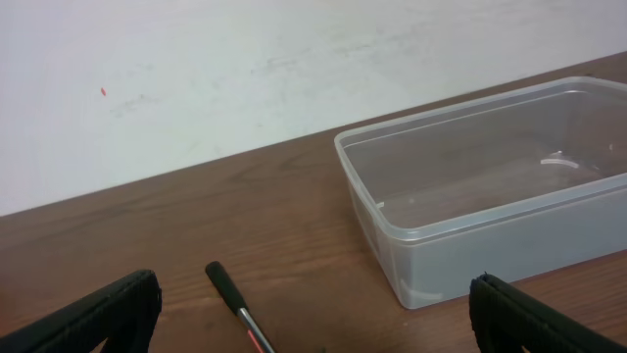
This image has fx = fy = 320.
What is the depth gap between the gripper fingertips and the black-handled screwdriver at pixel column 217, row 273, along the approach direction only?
approximately 19.1 centimetres
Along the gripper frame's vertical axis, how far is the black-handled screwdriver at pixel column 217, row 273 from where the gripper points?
17.2 centimetres down
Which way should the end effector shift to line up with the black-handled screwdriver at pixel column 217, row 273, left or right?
left
